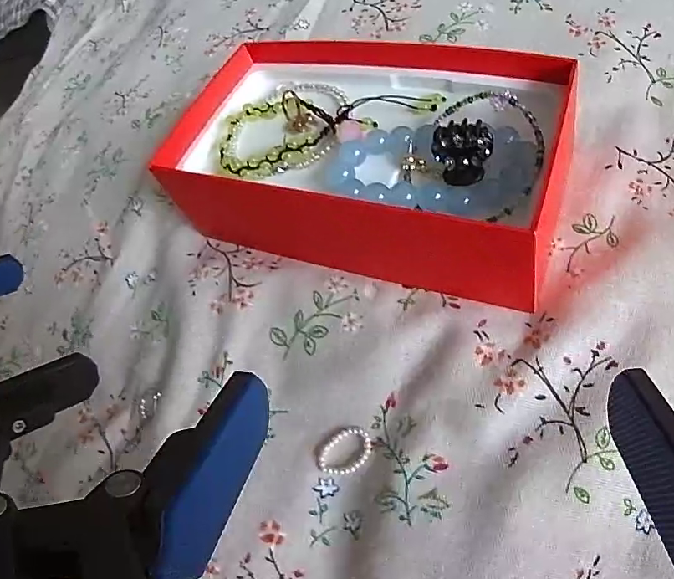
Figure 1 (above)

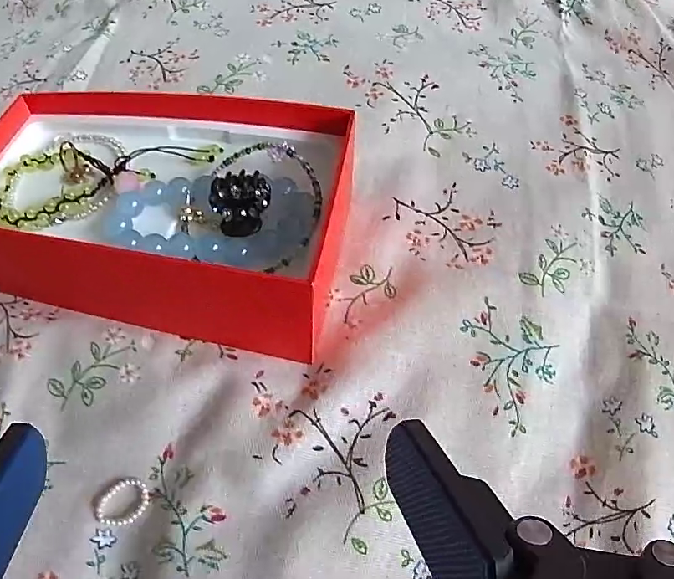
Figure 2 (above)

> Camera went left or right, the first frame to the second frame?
Right.
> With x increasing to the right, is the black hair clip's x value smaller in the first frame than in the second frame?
No.
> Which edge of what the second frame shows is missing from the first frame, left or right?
Right.
